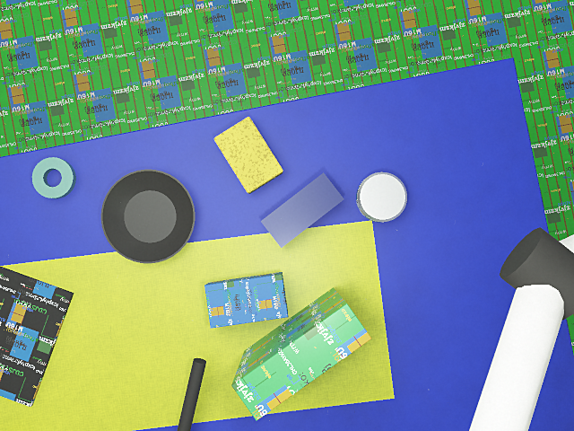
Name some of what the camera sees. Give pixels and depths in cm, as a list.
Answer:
- sponge (248, 155): 125.1 cm
- plate (148, 216): 127.8 cm

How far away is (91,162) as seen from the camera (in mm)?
1285

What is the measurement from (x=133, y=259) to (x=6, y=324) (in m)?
0.247

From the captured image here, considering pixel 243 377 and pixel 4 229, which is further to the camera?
pixel 4 229

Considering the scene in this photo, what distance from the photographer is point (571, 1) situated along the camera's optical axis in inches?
84.73

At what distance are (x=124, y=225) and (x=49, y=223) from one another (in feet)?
0.431

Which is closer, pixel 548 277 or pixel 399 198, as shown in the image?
pixel 548 277

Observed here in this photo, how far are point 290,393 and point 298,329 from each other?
108 mm

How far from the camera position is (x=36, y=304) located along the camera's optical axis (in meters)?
1.268

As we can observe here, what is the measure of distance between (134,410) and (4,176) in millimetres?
467

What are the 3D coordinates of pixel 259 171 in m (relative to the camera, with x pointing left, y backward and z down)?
(0.047, -1.250, -0.074)

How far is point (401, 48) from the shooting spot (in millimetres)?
2149

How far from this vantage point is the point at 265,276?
1214 mm

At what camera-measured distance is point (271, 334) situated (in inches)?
48.48

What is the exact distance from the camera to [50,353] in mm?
1268

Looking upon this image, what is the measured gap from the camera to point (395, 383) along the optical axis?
1275 mm

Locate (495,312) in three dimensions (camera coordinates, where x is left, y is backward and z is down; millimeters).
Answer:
(-363, -1278, 169)

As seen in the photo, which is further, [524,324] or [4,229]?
[4,229]
